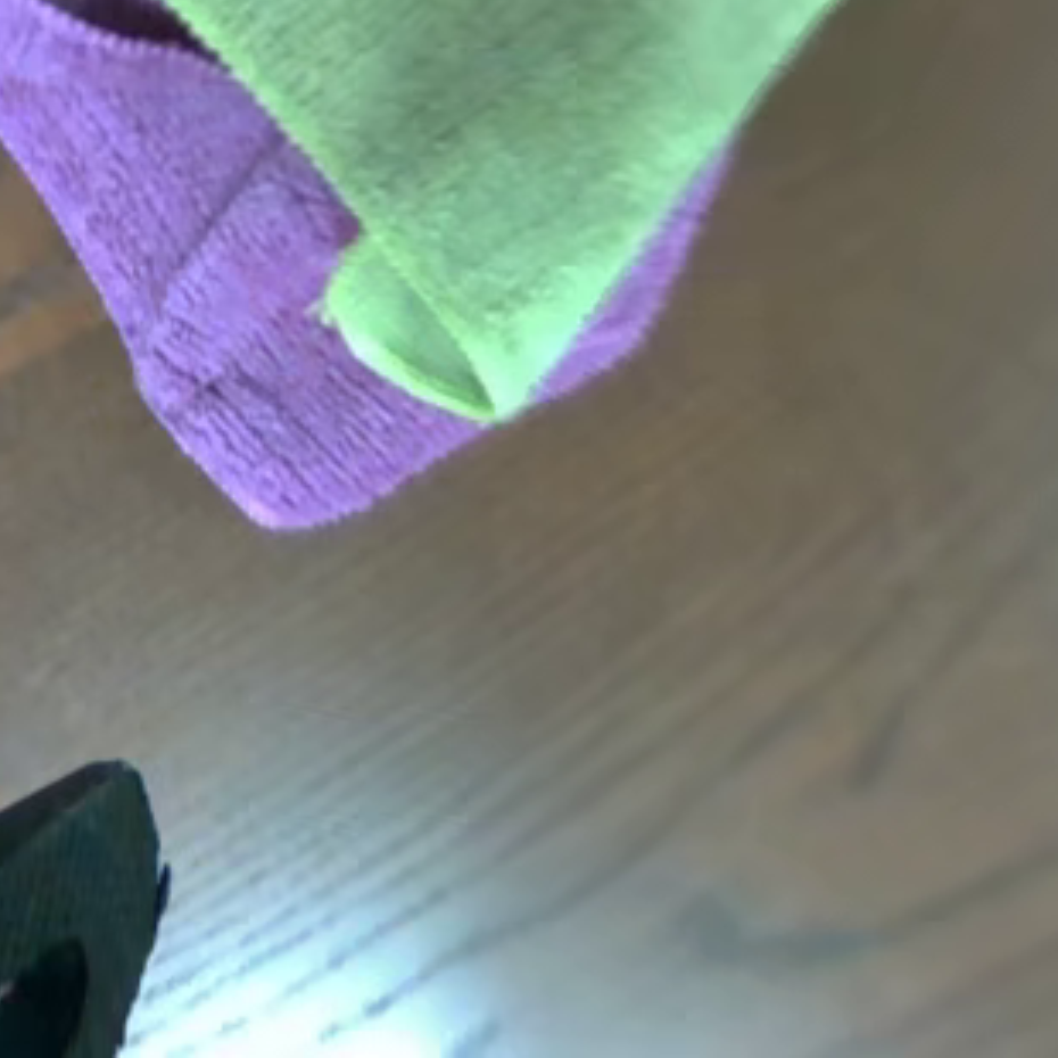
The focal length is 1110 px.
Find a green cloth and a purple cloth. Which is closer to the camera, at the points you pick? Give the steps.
Green cloth: at (506, 5), depth ≈ 19.4 cm
Purple cloth: at (203, 220), depth ≈ 23.5 cm
Comparison: 19.4 < 23.5
Closer to the camera: green cloth
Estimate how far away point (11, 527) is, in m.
0.24
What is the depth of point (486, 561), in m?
0.25
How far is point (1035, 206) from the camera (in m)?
0.28
